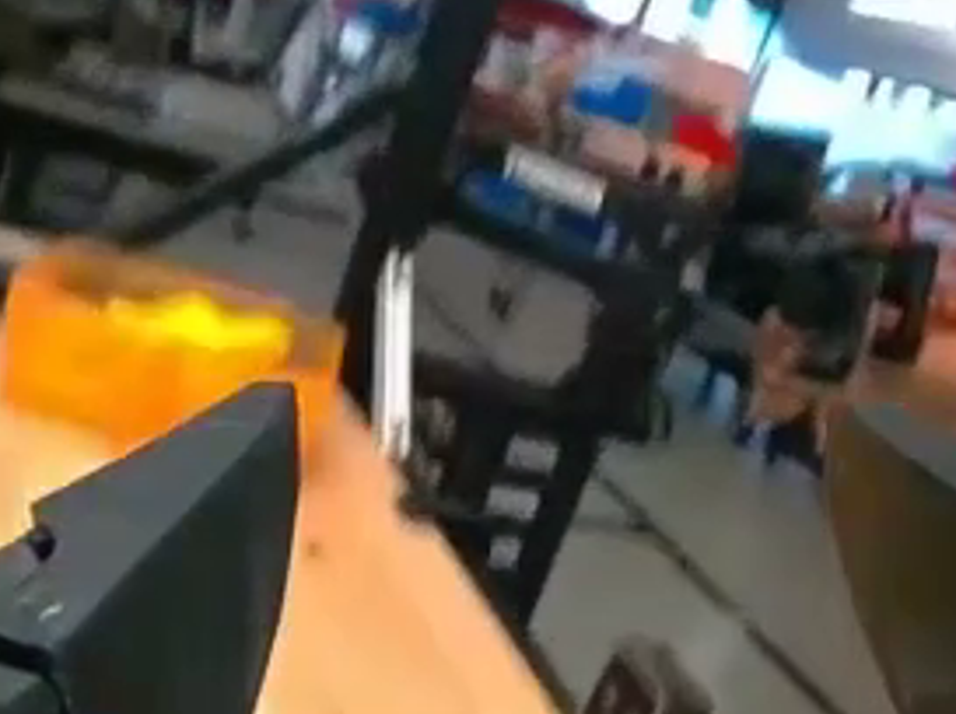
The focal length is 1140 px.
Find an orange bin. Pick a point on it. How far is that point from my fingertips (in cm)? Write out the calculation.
Where the fingertips would meet: pixel (577, 459), depth ≈ 11.0 cm
Orange bin: pixel (138, 337), depth ≈ 62.5 cm
Ahead = object depth - fingertip depth = 62.5 - 11.0 = 51.5 cm
Right of the fingertips ≈ -19.4 cm
Down from the fingertips ≈ 2.3 cm
Total distance = sqrt(ahead^2 + right^2 + down^2) = sqrt(51.5^2 + (-19.4)^2 + 2.3^2) = 55.1 cm
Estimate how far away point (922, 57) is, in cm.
499.7
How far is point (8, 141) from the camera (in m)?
1.266
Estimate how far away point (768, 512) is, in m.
3.583
